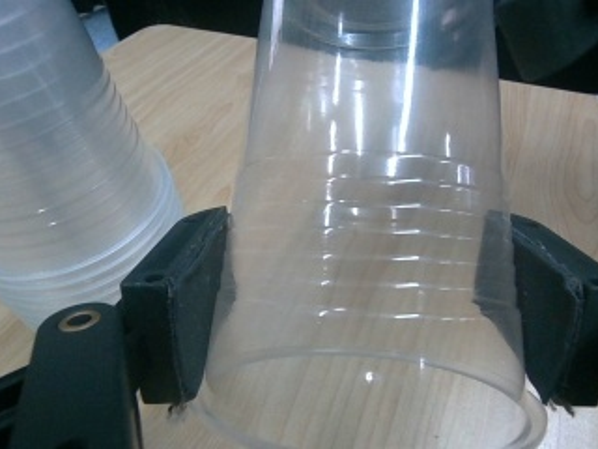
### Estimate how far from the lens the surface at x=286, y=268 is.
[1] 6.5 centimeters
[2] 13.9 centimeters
[1]

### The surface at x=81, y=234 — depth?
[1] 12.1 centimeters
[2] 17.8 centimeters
[1]

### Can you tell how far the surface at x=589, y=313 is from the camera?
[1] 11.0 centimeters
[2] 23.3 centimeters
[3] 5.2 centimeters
[3]

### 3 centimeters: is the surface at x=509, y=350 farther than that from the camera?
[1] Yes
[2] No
[1]

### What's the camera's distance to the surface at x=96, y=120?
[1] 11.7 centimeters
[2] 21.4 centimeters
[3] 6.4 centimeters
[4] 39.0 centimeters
[1]

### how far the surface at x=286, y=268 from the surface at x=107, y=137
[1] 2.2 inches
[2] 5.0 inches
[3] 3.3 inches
[3]

